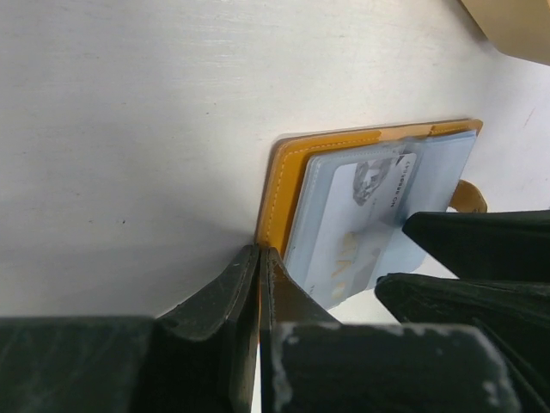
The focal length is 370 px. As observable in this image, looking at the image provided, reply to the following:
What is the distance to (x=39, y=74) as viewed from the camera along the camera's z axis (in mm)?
77

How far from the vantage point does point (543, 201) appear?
0.495 metres

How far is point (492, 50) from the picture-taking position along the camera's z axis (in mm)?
196

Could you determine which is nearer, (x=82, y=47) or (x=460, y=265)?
(x=82, y=47)

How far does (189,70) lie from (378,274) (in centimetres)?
16.6

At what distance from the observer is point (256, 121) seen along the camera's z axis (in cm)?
11.9

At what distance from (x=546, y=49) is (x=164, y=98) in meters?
0.156

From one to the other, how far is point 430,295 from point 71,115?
0.424 feet

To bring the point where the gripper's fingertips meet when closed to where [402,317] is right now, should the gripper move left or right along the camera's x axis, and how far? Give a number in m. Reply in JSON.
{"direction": "right", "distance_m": 0.057}

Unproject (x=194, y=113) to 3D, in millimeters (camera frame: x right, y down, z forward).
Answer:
(-22, -26, 104)

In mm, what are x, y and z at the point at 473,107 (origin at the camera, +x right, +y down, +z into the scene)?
(114, -57, 214)

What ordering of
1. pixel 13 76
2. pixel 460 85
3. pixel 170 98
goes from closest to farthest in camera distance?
pixel 13 76 < pixel 170 98 < pixel 460 85

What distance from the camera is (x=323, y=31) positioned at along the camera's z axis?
0.118 m

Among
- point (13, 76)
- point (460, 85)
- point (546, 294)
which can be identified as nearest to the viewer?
point (13, 76)

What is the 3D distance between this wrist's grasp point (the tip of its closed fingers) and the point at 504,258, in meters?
0.120

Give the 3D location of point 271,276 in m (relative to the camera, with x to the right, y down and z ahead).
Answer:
(-0.001, 0.020, 0.105)

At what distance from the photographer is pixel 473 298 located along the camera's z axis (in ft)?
0.426

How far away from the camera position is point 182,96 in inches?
3.91

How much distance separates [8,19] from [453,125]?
0.200m

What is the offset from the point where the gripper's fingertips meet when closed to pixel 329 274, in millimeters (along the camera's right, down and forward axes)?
(32, 15, 34)

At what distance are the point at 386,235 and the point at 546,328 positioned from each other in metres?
0.092

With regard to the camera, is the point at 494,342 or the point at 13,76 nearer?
the point at 13,76

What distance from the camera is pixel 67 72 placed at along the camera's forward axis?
0.262 ft

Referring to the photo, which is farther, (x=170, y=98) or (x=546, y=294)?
(x=546, y=294)

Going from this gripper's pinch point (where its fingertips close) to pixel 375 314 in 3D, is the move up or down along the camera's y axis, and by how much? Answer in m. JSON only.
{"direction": "down", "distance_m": 0.065}

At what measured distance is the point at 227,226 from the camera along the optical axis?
0.440 ft

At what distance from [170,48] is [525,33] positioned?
0.140m
